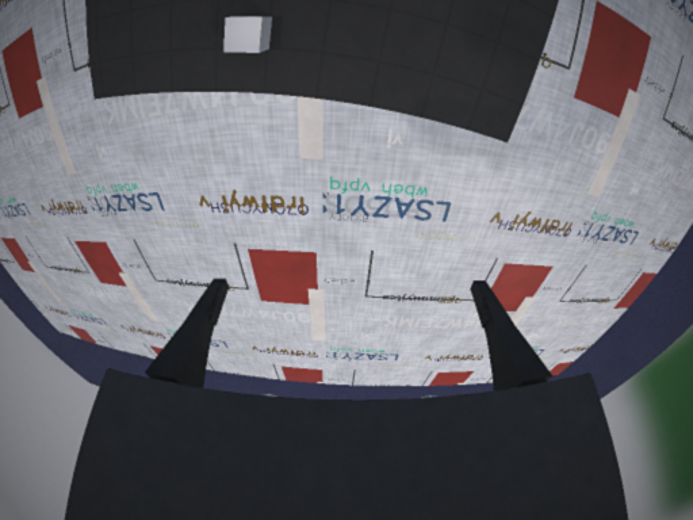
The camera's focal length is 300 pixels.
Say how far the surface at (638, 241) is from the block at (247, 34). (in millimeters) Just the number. 680
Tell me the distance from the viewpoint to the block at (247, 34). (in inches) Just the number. 8.1
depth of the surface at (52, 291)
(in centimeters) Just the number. 58.1
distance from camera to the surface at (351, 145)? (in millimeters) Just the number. 320
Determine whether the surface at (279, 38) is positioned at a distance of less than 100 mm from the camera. No
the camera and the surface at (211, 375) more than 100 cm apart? Yes
